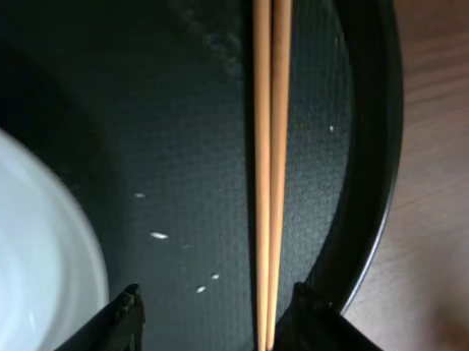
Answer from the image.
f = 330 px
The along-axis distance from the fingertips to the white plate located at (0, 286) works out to 1.7in.
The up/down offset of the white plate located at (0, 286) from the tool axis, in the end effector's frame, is 1.4in down.
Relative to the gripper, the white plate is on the left.
